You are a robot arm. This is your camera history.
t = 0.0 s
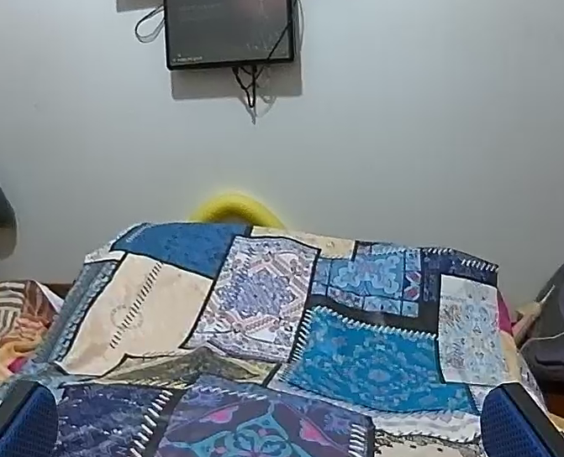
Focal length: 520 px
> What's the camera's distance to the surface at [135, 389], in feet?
1.7
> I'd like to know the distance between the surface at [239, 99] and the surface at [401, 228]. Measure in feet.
2.2
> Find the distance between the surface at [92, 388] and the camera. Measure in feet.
1.8
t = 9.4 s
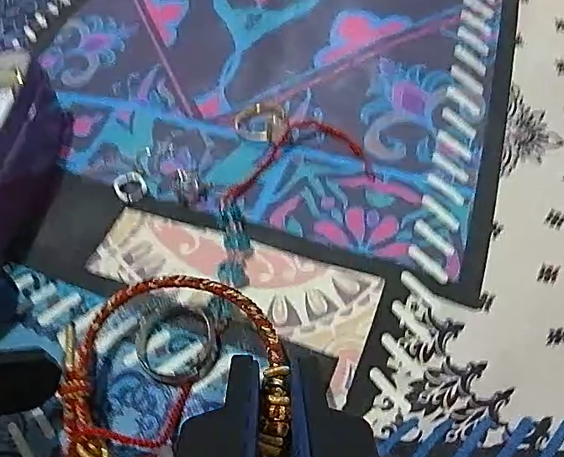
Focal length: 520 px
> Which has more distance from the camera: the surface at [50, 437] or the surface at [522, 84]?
surface at [522, 84]
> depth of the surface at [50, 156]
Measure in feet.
0.6
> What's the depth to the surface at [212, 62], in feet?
0.7
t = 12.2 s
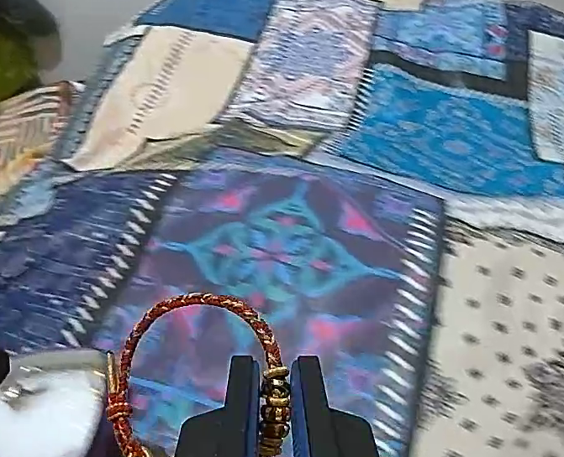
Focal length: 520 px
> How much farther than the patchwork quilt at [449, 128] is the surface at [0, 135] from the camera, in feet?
1.6
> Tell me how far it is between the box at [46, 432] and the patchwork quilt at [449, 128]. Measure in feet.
1.8
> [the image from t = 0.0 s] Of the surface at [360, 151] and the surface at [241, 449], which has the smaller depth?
surface at [241, 449]
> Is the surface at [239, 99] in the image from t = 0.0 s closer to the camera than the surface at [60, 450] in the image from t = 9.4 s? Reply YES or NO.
NO.
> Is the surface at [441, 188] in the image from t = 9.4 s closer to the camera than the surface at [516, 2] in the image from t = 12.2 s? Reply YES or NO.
YES.
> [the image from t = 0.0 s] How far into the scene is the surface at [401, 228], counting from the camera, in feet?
5.5
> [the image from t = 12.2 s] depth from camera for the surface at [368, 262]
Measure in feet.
1.1
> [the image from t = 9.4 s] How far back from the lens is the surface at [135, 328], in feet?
0.5
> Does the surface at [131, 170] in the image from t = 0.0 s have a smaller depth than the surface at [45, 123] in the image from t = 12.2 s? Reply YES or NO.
NO.
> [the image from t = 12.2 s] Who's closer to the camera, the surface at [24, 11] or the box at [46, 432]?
box at [46, 432]
